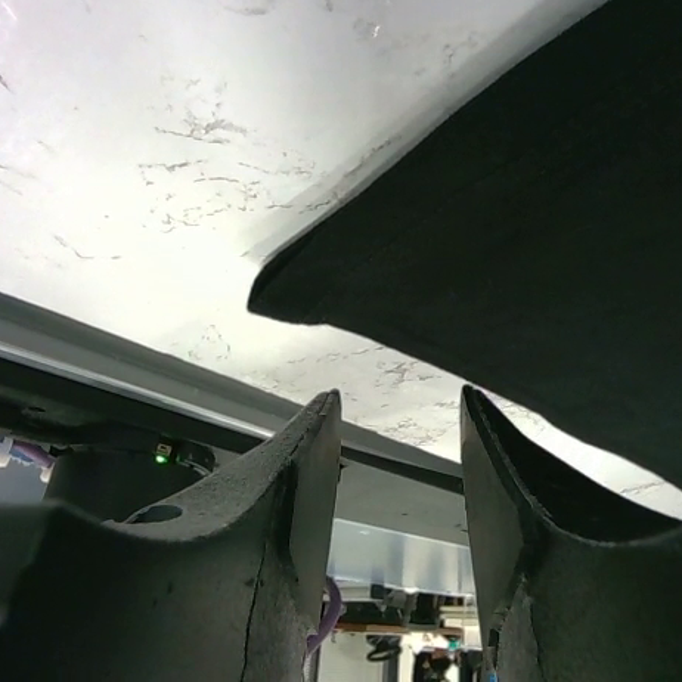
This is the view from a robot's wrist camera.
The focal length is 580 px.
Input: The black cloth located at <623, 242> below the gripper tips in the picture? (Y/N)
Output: N.
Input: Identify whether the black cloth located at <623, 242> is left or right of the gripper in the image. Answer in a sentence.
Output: To reach the black cloth located at <623, 242>, the hand has to go right.
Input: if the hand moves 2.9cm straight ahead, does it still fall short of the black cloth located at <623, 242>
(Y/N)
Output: N
